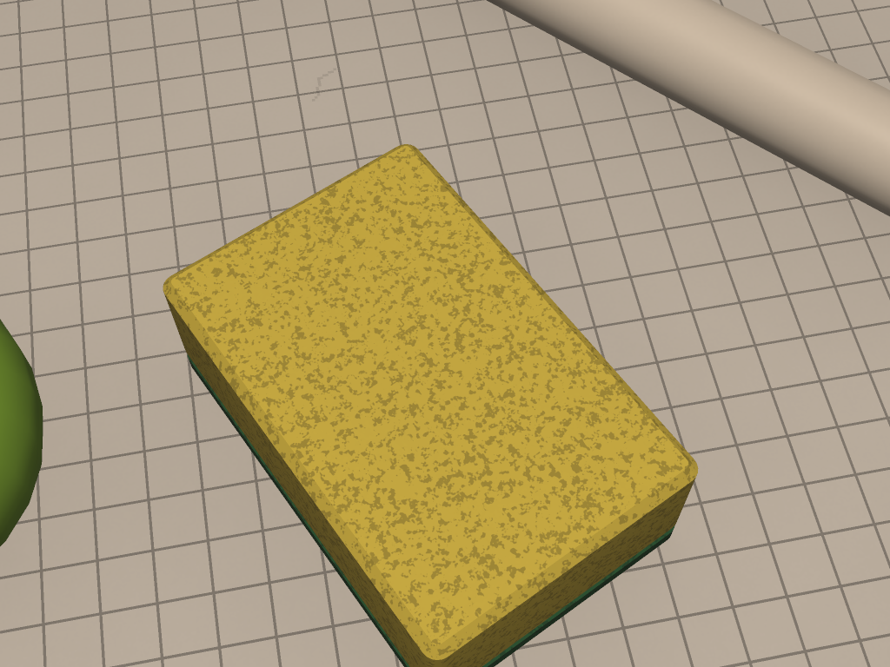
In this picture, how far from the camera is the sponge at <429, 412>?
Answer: 238 millimeters
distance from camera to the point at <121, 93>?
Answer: 319 millimeters
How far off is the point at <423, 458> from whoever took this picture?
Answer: 233 millimeters
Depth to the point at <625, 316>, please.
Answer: 287 millimeters
